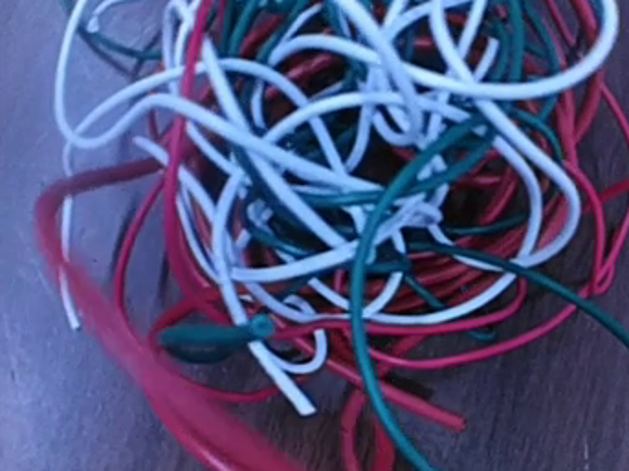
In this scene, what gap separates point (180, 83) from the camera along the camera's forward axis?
0.340ft

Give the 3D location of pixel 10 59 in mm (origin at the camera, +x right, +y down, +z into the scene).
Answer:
(-77, -42, 138)

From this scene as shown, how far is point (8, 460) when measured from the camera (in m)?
0.123

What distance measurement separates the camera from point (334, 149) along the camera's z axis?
103 mm

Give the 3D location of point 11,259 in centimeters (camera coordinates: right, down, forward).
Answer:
(-6.9, 0.6, 13.1)

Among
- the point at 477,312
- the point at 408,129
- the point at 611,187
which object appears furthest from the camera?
the point at 611,187

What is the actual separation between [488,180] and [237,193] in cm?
5.5

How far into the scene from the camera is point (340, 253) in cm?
9.9

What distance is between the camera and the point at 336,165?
103 millimetres

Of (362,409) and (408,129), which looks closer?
(408,129)

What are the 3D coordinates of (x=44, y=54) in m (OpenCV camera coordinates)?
(-0.067, -0.043, 0.140)

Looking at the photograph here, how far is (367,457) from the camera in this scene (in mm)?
131

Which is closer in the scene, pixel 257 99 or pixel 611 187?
pixel 257 99

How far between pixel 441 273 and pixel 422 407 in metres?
0.034

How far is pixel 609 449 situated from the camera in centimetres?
13.8

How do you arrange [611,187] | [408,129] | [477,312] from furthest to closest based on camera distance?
[611,187]
[477,312]
[408,129]

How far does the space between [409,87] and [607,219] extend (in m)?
0.089

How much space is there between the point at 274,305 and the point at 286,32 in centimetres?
4.8

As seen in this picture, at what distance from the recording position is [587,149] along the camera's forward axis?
150 millimetres

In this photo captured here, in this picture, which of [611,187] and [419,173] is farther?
[611,187]

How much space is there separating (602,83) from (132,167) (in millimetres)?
122

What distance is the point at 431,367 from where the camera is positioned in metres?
0.130
